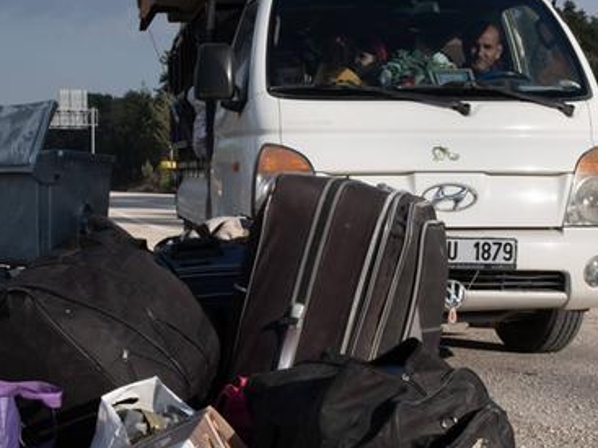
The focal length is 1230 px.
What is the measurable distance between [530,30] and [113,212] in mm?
26899

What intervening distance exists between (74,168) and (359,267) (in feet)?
12.4

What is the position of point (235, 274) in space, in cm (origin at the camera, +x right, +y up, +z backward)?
(-28, -22, -541)

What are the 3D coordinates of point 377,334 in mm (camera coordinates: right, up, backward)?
(305, -435, -4837)

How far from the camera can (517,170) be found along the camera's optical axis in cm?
669

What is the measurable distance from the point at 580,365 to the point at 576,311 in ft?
1.09

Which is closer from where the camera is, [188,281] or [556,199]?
[188,281]

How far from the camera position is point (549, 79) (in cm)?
726

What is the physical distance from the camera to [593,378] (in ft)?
23.6

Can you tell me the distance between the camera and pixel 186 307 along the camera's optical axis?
4.70 metres

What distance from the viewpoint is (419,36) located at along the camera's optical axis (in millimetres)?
7309

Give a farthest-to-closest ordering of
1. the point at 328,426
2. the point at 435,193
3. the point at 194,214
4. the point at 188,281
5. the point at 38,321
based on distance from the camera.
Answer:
the point at 194,214, the point at 435,193, the point at 188,281, the point at 38,321, the point at 328,426

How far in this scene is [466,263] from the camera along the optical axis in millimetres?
6621

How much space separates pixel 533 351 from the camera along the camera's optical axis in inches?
315

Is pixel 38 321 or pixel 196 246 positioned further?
pixel 196 246

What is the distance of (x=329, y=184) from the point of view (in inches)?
203

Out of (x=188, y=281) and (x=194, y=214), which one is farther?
(x=194, y=214)

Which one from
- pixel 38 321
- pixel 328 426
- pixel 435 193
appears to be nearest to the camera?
pixel 328 426

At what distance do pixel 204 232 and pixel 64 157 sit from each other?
2.51 meters

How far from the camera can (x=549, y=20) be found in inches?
295

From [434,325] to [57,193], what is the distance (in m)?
3.74

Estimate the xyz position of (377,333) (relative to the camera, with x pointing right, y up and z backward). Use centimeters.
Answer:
(31, -43, -484)

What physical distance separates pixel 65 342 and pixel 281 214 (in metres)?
1.14
